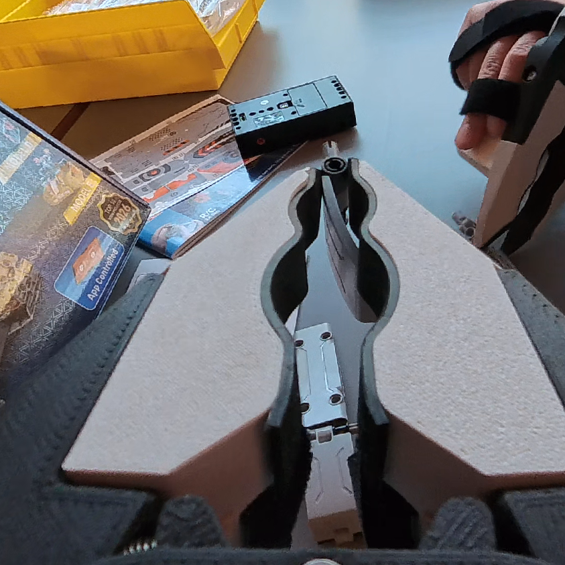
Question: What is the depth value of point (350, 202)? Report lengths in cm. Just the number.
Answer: 12.8

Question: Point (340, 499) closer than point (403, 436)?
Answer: no

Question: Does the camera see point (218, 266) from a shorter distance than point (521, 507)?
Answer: no

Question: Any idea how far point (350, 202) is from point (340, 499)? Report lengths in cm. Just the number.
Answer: 15.5

